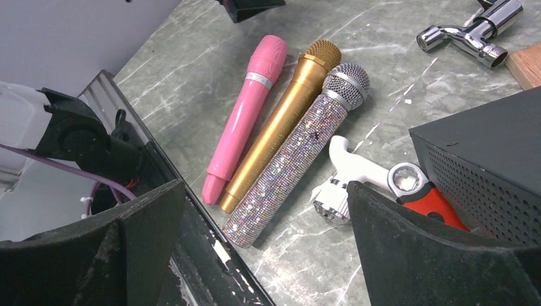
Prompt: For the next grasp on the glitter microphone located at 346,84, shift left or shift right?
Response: Right

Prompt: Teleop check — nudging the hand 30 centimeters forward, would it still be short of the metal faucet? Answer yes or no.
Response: No

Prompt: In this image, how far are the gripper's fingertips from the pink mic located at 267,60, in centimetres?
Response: Around 24.8 centimeters

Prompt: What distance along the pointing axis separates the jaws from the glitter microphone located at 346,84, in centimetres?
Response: Around 15.6 centimeters

